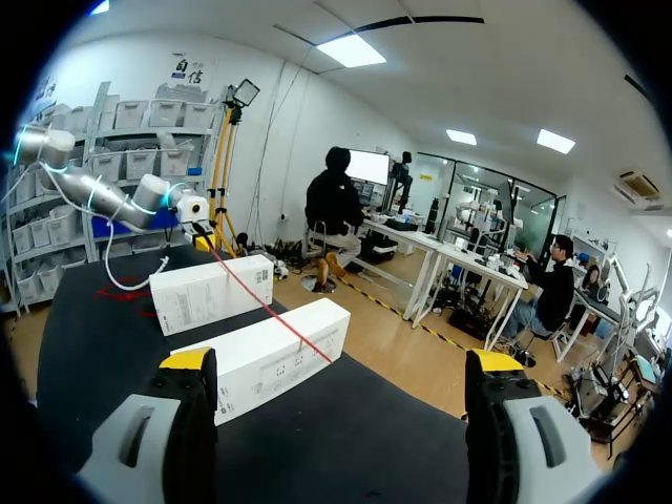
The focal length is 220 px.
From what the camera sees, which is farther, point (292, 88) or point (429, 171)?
point (429, 171)

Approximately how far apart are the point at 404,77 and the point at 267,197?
2503 mm

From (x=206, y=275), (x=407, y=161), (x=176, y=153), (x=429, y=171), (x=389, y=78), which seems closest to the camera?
(x=206, y=275)

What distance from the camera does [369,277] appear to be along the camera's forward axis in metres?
2.696

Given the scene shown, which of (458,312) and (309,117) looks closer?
(458,312)

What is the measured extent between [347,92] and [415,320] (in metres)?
3.572

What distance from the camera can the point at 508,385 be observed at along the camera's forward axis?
6.4 cm

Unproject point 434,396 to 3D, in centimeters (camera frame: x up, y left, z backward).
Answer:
(-89.2, -59.2, -112.4)

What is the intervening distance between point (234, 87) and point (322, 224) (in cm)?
145.7

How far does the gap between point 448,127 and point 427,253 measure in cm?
340.8

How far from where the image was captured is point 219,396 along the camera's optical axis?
0.198m

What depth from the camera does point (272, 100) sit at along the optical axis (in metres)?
2.183

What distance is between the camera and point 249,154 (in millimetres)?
2305

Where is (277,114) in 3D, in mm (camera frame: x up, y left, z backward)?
(1833, 826, -2345)

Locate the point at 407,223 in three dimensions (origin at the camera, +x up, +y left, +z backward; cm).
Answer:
(30.5, -59.3, -191.3)

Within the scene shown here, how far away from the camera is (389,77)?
2.244 metres

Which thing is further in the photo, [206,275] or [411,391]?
[411,391]

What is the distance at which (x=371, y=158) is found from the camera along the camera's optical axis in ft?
7.536

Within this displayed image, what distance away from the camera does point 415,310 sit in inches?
78.80

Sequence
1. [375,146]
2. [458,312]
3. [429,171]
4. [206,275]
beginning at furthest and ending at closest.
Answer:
[429,171] → [375,146] → [458,312] → [206,275]

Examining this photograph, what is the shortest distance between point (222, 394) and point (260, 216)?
2819 millimetres

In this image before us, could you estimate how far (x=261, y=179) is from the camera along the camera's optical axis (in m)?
2.576

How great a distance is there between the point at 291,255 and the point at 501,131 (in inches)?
155.78
